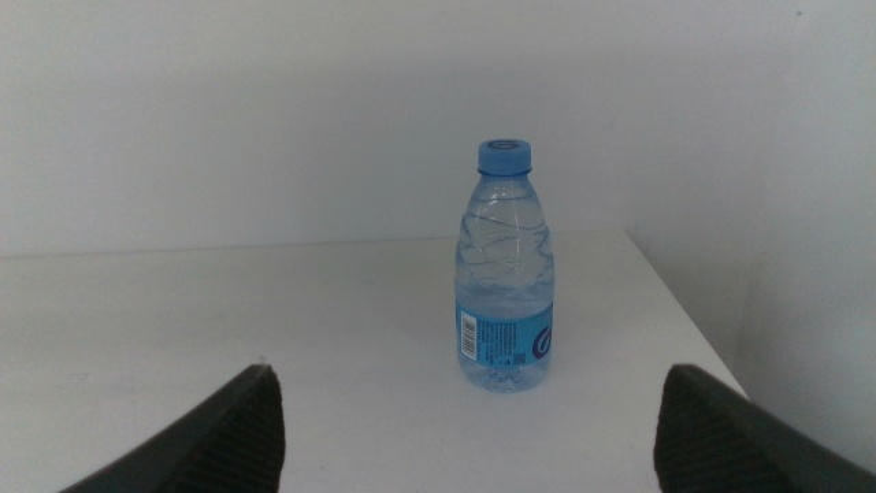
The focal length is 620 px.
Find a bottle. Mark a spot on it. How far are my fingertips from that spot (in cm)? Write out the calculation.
Where the fingertips would meet: pixel (472, 411), depth ≈ 11.9 cm
Bottle: pixel (503, 285), depth ≈ 39.2 cm
Forward = object depth − fingertip depth = 39.2 − 11.9 = 27.3 cm
Right of the fingertips ≈ 3.5 cm
Down from the fingertips ≈ -0.7 cm
Straight-line distance = √(forward² + right² + down²) = √(27.3² + 3.5² + (-0.7)²) = 27.5 cm
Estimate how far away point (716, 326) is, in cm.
71.7
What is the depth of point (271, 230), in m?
0.65
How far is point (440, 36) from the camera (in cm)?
56.6
